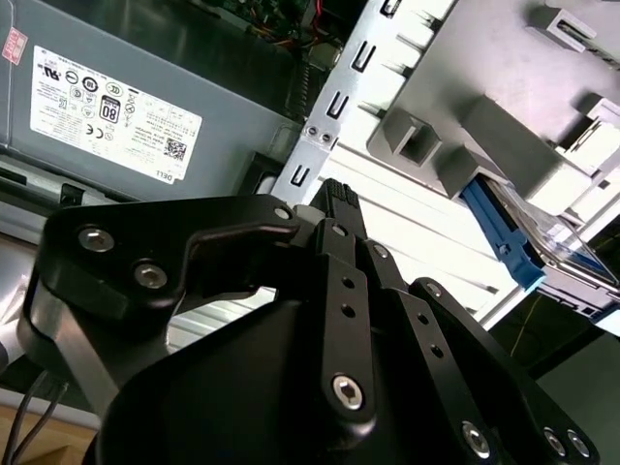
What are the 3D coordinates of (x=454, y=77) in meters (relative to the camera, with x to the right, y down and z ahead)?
(0.122, -0.127, 0.317)

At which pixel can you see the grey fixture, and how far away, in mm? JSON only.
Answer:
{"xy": [504, 87], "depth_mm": 320}

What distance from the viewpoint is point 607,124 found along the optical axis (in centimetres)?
32.2

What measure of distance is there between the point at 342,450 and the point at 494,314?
0.481m

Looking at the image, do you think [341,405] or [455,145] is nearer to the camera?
[341,405]

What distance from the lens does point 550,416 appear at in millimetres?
85

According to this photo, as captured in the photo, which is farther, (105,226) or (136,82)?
(136,82)

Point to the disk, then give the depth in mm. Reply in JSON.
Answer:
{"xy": [495, 235], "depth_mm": 274}

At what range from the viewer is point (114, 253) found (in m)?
0.073

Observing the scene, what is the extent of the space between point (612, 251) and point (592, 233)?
133.6 centimetres

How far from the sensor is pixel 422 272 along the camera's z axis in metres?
0.444

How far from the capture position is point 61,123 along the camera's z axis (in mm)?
187

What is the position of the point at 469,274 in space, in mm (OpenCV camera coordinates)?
(187, 51, 445)

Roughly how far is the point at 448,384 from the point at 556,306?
183.0cm

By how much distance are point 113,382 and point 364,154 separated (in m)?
0.328

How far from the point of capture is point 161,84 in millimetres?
176

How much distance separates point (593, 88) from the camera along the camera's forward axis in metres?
0.316

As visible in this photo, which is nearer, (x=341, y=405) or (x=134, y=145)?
(x=341, y=405)

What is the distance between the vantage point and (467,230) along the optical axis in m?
0.410
